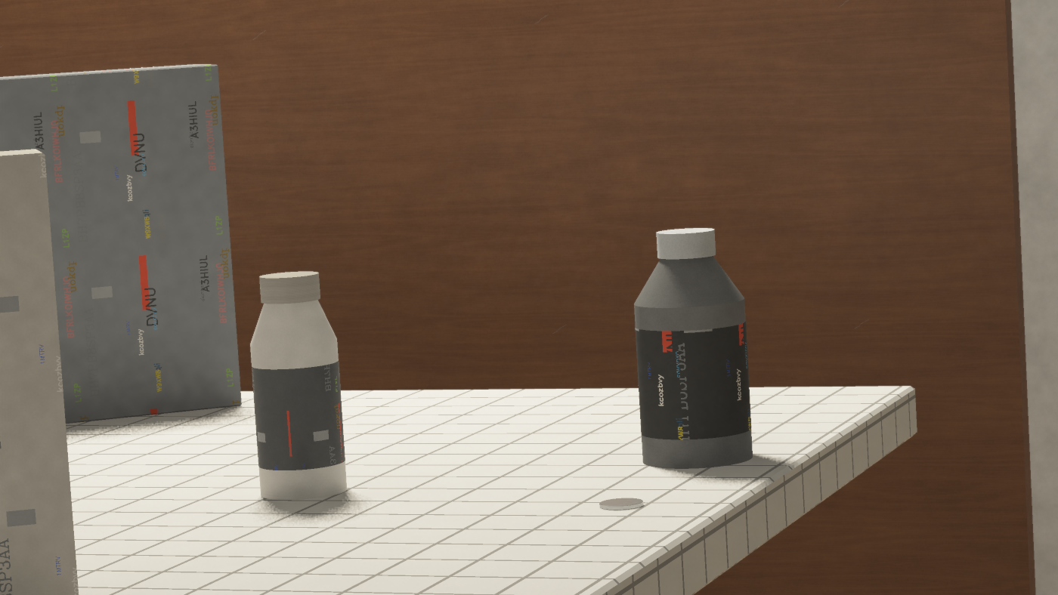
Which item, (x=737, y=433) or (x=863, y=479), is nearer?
(x=737, y=433)

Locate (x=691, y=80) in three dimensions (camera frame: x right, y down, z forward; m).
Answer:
(0.114, -0.152, 2.032)

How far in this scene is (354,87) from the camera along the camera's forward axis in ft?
6.963

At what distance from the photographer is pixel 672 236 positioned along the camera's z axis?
1.479 metres

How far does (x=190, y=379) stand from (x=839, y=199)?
0.486 meters

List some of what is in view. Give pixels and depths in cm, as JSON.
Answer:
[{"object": "coin", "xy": [621, 504], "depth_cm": 137.6}]

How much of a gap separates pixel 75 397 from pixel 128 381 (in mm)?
34

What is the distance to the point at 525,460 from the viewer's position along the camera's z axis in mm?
1532

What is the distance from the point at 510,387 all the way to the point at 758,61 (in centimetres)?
30.2

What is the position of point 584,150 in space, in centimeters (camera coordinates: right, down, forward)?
(4.0, -10.5, 206.6)

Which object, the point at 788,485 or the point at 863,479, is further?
the point at 863,479

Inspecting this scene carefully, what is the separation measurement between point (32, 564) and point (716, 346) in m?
0.410

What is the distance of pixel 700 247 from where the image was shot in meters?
1.479

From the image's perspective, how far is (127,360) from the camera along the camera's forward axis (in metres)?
1.785

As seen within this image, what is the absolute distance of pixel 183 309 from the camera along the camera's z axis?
1794 millimetres

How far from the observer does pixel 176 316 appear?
5.883 ft

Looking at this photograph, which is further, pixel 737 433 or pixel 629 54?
pixel 629 54

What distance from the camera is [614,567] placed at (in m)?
1.237
